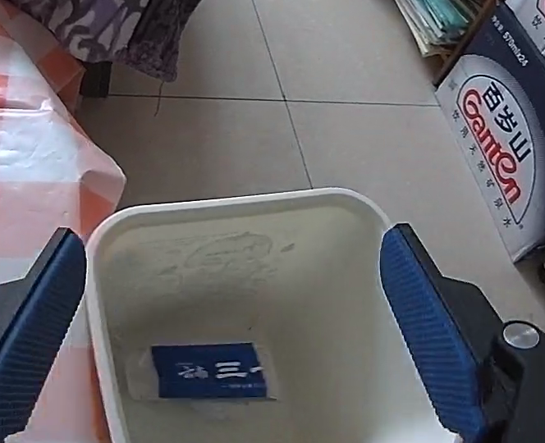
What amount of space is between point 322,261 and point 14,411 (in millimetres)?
380

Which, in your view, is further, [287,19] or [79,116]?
[287,19]

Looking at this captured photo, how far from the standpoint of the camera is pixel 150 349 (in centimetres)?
49.3

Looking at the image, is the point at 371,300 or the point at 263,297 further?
the point at 263,297

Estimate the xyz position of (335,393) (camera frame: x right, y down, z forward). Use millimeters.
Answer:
(62, 169, 472)

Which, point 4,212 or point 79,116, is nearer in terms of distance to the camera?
point 4,212

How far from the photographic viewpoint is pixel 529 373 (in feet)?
0.24

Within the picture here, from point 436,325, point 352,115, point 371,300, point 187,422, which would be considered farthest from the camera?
point 352,115

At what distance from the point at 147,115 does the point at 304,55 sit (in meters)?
0.32

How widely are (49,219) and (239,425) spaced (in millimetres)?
322

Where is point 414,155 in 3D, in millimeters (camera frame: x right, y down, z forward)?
(239, -104, 822)

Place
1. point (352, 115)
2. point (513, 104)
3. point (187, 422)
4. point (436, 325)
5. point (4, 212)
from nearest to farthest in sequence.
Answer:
1. point (436, 325)
2. point (4, 212)
3. point (187, 422)
4. point (513, 104)
5. point (352, 115)

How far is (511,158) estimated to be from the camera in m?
0.75

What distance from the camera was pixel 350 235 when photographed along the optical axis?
406 millimetres

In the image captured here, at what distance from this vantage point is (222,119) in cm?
73.1

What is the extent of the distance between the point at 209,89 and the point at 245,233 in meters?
0.43

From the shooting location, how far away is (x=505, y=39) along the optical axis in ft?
2.37

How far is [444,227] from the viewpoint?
76.4cm

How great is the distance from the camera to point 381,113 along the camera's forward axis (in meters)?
0.84

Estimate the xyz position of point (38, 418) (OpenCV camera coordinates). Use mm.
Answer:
(-124, 116, 245)

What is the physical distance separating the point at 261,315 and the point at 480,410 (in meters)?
0.48

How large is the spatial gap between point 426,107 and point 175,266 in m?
0.66

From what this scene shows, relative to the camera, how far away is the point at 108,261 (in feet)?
1.09
